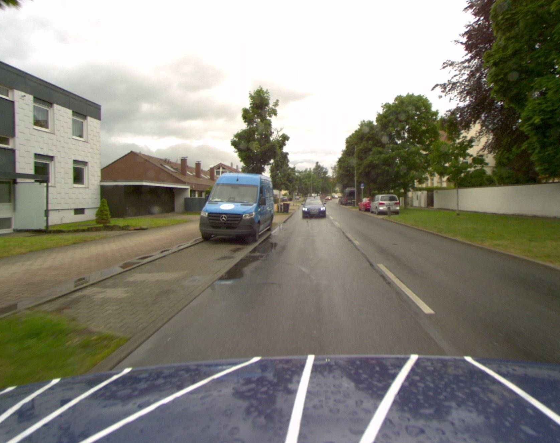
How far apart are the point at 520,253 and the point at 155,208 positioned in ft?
74.9

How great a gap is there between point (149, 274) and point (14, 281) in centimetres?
226

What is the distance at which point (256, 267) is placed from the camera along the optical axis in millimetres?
7885

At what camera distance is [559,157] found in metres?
7.92

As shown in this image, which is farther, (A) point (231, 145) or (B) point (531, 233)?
(A) point (231, 145)

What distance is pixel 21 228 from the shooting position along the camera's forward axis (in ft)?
49.5

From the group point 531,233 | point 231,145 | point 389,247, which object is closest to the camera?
point 389,247

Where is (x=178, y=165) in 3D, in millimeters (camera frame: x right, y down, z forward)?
(-13370, -7772, 42947)

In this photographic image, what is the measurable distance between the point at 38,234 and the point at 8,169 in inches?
120

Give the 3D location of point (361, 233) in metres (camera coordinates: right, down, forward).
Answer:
(3.90, 0.54, 13.91)

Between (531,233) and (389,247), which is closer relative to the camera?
(389,247)

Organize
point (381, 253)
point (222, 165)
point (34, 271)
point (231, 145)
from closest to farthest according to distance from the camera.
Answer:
point (34, 271), point (381, 253), point (231, 145), point (222, 165)

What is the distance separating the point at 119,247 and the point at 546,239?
13.7 metres

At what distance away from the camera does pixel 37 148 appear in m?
16.1

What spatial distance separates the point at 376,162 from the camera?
26610mm

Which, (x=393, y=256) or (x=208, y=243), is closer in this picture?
(x=393, y=256)

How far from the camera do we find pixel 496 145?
57.4ft

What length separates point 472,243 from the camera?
9.15 metres

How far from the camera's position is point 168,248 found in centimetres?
1029

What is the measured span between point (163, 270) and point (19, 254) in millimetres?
4420

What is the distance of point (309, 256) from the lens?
885 cm

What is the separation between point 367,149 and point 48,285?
2641cm

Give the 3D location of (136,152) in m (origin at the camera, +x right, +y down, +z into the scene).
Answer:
(-15.02, -7.46, 34.15)
